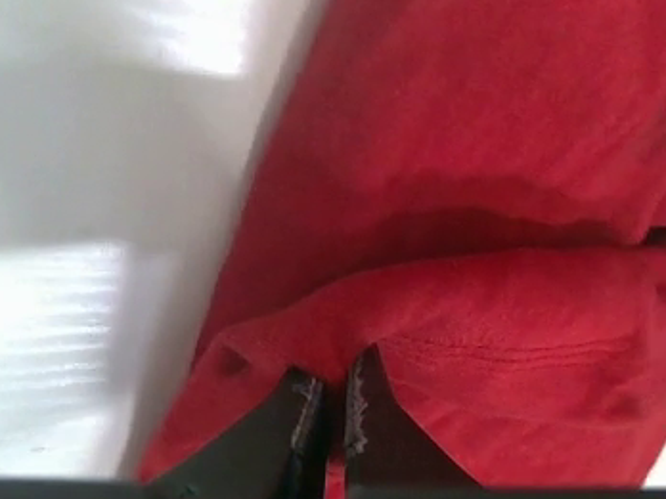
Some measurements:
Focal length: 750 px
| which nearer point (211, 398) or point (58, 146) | point (58, 146) |
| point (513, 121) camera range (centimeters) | 17 |
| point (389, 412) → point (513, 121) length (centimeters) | 9 |
